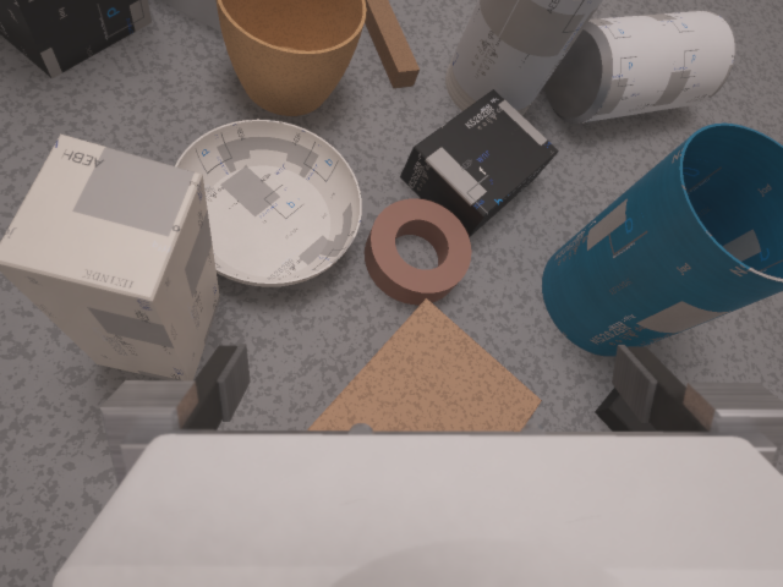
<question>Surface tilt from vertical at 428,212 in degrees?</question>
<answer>90</answer>
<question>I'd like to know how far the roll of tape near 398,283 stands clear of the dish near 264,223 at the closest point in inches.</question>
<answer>0.4</answer>
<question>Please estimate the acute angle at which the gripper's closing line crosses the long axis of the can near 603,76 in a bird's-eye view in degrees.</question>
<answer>21</answer>
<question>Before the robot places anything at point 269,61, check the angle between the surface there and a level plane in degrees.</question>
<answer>86</answer>
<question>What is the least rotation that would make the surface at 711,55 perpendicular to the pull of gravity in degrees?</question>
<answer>37</answer>
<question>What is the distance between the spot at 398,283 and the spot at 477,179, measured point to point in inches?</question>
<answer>3.2</answer>
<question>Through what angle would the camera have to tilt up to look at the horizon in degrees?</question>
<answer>64</answer>
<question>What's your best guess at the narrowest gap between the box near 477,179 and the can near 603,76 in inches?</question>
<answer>1.9</answer>
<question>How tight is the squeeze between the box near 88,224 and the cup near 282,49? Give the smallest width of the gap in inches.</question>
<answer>4.6</answer>
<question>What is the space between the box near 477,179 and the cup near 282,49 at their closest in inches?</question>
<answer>2.4</answer>
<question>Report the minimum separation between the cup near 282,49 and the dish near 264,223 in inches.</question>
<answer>0.7</answer>
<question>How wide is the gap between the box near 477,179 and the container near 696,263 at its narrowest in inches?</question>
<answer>1.7</answer>
